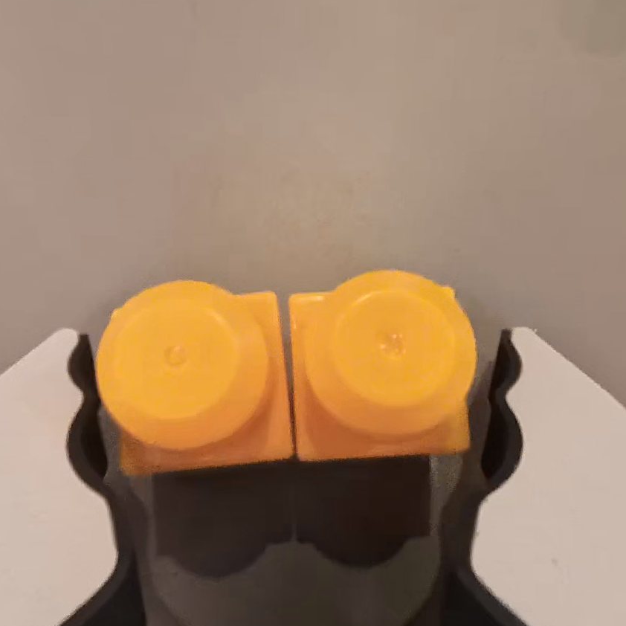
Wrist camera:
3D distance between pixel [590, 614] and pixel [422, 557] - 77 millimeters
pixel [608, 414] z distance from camera - 97 millimeters
shallower of pixel [422, 557] and pixel [365, 155] - pixel [422, 557]
lens-to-pixel [590, 614] distance - 64 millimeters
depth of pixel [533, 514] - 77 millimeters
